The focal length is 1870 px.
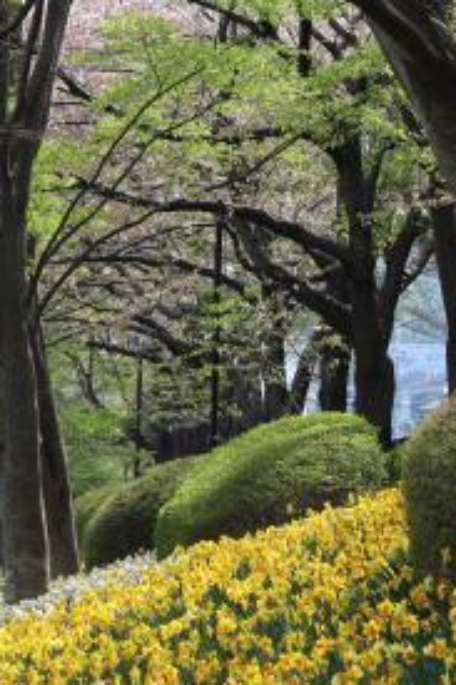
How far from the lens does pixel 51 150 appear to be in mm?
20251

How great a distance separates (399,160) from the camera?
22.8m

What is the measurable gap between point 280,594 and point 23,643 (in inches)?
102

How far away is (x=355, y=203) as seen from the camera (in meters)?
22.5

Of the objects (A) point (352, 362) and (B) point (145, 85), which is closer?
(B) point (145, 85)

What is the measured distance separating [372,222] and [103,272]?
758 cm

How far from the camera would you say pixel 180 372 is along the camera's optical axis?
1397 inches

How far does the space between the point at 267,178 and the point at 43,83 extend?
9.44 meters

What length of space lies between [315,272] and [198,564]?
13.8 metres

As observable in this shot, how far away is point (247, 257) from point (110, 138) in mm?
6566

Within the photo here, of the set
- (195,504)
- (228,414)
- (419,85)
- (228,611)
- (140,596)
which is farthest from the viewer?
(228,414)

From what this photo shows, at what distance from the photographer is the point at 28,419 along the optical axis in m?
18.9

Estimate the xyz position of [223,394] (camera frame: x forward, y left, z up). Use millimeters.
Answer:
(35779, 93, -991)

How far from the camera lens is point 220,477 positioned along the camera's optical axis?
58.2 ft

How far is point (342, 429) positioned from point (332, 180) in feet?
38.6

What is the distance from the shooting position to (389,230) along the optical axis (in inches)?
920

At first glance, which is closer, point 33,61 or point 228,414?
point 33,61

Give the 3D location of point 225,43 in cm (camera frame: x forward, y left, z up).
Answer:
(2063, 3, 333)

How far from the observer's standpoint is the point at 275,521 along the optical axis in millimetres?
16712

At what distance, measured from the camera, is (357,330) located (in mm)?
22812

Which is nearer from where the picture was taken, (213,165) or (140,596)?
(140,596)

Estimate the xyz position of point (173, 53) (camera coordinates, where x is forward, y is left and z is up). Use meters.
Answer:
(19.43, 0.58, 3.03)

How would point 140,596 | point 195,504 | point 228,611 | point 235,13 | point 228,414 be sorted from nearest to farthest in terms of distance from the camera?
point 228,611 → point 140,596 → point 195,504 → point 235,13 → point 228,414
